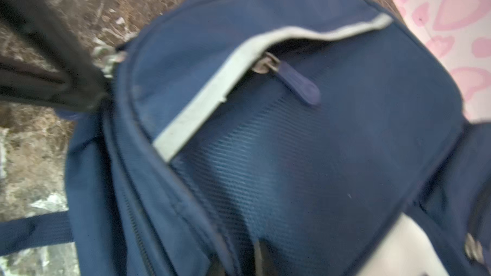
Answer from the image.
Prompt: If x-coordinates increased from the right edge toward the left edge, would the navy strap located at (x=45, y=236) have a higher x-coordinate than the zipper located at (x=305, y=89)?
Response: Yes

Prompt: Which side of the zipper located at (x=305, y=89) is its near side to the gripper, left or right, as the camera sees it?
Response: Left

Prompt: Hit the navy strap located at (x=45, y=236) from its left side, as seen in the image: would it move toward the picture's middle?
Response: Yes

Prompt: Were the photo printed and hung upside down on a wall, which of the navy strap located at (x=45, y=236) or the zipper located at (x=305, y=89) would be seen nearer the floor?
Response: The zipper

